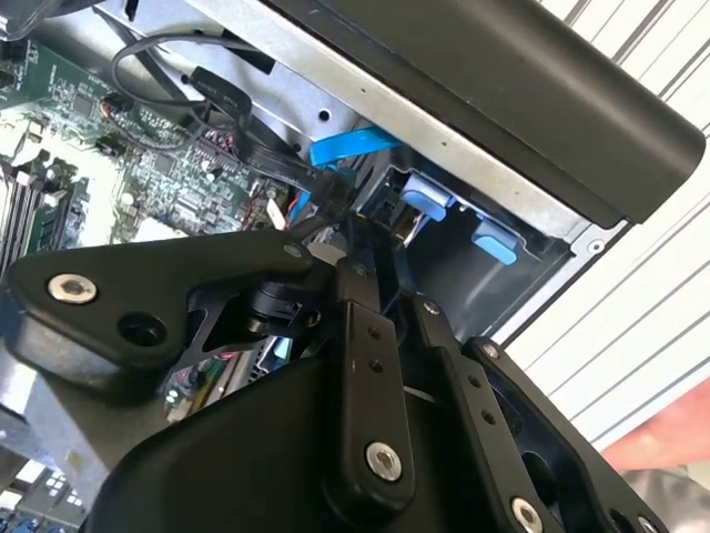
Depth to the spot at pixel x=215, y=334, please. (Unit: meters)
0.105
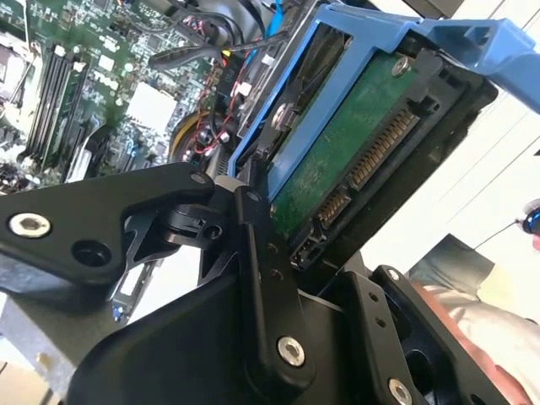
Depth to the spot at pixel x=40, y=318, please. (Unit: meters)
0.061
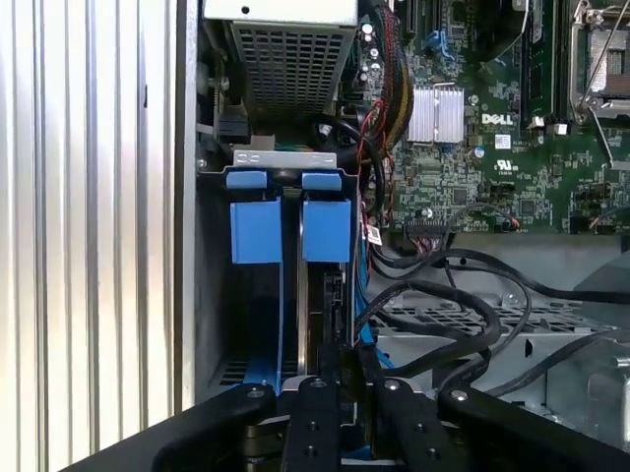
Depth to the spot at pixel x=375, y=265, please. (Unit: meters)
0.309
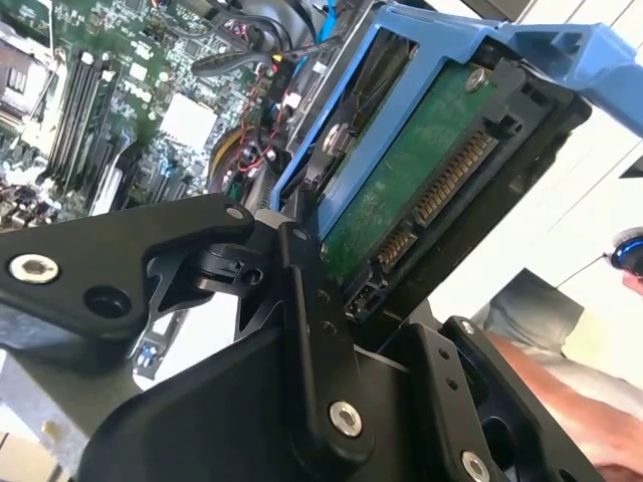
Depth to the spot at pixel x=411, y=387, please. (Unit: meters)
0.090
